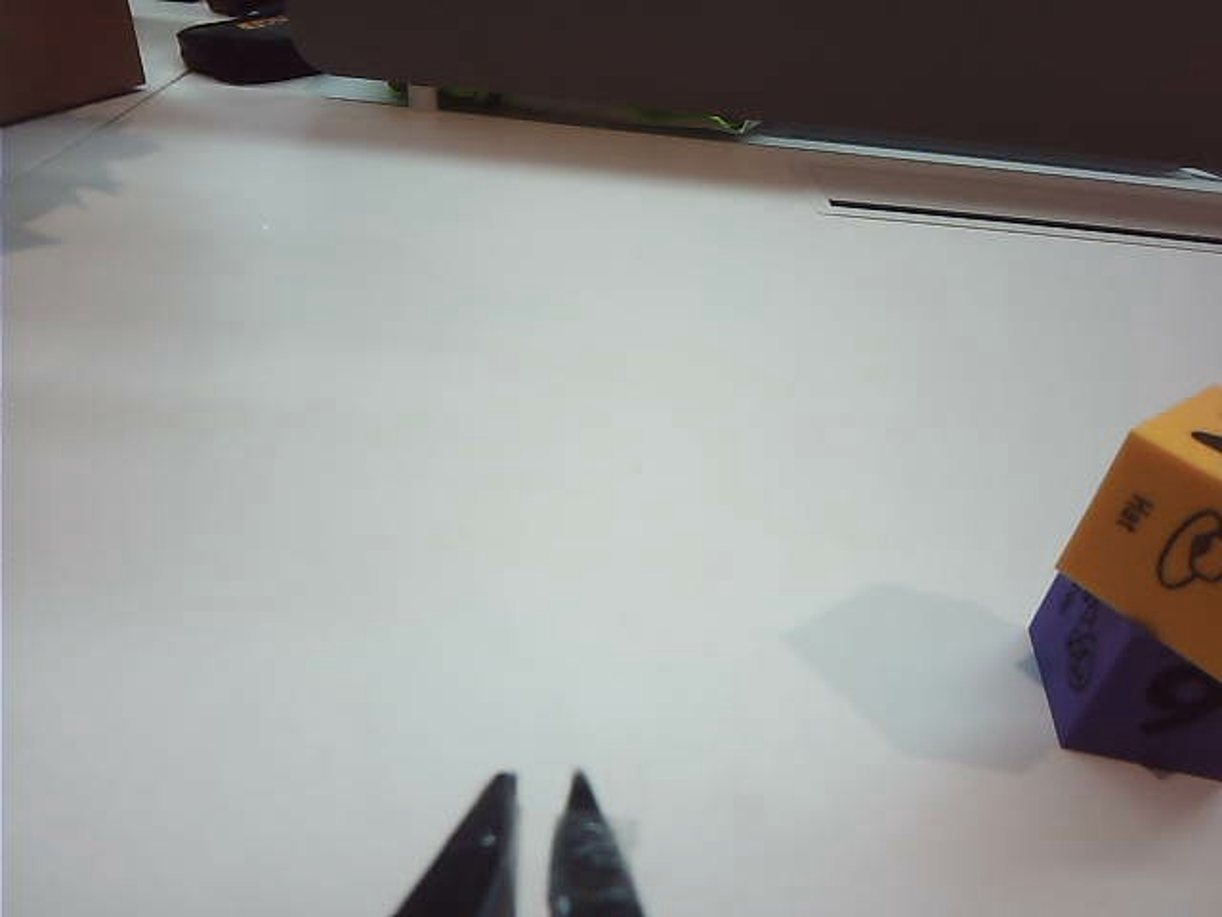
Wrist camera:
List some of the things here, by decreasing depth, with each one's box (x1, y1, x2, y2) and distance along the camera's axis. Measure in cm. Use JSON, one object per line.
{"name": "black pouch", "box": [178, 4, 317, 84], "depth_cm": 70.7}
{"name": "brown box", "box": [0, 0, 143, 124], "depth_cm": 59.2}
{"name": "purple toy block", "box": [1029, 575, 1222, 779], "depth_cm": 25.0}
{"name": "orange toy block", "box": [1058, 386, 1222, 678], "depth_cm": 23.1}

